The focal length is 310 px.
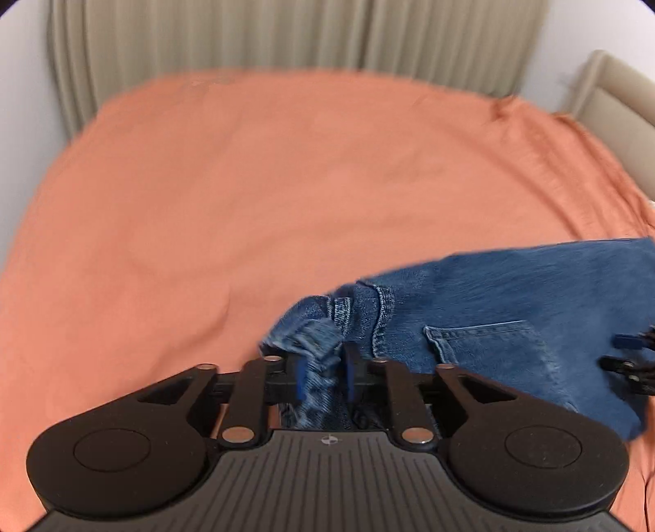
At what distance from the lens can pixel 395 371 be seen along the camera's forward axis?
3.77 inches

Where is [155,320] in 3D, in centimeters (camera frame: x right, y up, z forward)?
(-13.7, -3.4, 20.5)

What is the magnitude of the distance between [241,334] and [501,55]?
198.9 centimetres

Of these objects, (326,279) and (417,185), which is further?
(417,185)

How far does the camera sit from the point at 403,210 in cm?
33.2

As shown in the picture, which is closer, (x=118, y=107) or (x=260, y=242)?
(x=260, y=242)

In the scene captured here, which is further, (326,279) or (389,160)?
(389,160)

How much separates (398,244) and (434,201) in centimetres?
10.4

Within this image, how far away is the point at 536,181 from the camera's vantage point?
1.585ft

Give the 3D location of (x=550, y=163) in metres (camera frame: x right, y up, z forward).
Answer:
(0.538, 0.279, 0.576)

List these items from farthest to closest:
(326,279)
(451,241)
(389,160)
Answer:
(389,160) > (451,241) > (326,279)

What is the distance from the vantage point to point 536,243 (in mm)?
356

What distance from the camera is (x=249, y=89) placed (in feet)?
1.664

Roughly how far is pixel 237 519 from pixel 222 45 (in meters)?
1.318

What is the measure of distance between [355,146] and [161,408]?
0.414m

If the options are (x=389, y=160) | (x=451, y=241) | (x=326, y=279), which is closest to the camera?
(x=326, y=279)

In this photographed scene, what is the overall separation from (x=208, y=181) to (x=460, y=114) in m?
0.626

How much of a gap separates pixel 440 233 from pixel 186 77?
0.654 metres

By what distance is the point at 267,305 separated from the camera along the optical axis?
0.770ft

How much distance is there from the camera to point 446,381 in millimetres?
84

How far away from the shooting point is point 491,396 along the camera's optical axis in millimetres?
78

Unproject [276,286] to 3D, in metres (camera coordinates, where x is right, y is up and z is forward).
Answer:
(-0.046, -0.008, 0.245)

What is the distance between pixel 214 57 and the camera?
0.897 meters
